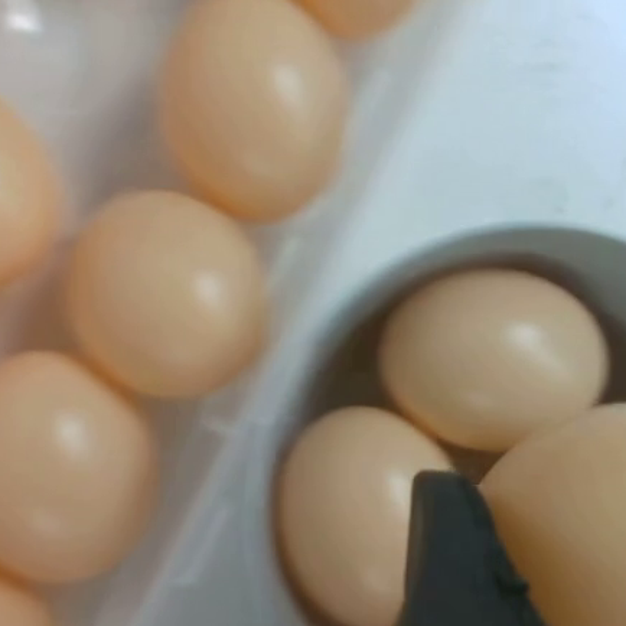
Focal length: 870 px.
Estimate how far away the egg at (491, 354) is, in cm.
20.7
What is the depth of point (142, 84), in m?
0.228
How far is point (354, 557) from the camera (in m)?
0.193
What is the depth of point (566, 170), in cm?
25.0
